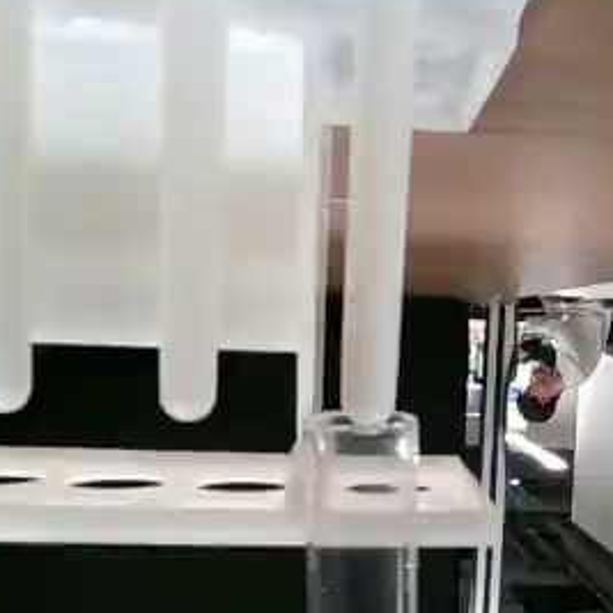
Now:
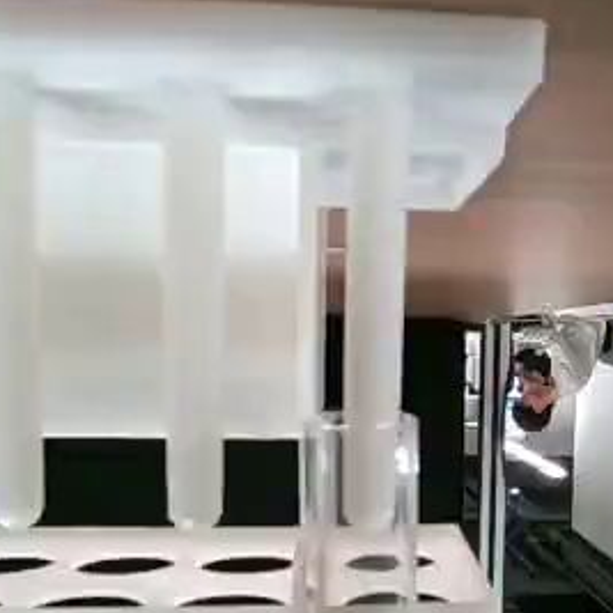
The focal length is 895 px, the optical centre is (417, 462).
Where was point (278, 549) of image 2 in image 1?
[273, 473]
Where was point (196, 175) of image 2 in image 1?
[196, 50]
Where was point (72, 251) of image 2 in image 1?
[68, 148]
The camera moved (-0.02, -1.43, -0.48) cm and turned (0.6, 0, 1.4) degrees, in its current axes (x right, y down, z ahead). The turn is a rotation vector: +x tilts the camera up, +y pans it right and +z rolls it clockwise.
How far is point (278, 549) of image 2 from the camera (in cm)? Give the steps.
Same point in image 1: (273, 473)
Lens distortion: small
With the camera's turn undone = (273, 473) rotated by (-0.6, 0, -1.4) degrees = (273, 486)
Disparity in y = 486 - 549 = -63 px
Pixels from centre = 486 - 462 = 24 px
Depth = (focal length · move down - pixels from centre · move ahead) / disparity = (895 · (-1.43) - 24 · (-0.48)) / (-63) = (-1279.85 - (-11.52)) / (-63) = -1268.33 / (-63) = 20.1 cm
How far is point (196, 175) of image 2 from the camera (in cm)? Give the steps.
Same point in image 1: (196, 50)
Lens distortion: small
With the camera's turn undone = (196, 50) rotated by (-0.6, 0, -1.4) degrees = (187, 67)
Disparity in y = 67 - 175 = -108 px
Pixels from centre = 67 - 462 = -395 px
Depth = (focal length · move down - pixels from centre · move ahead) / disparity = (895 · (-1.43) - (-395) · (-0.48)) / (-108) = (-1279.85 - 189.6) / (-108) = -1469.45 / (-108) = 13.6 cm
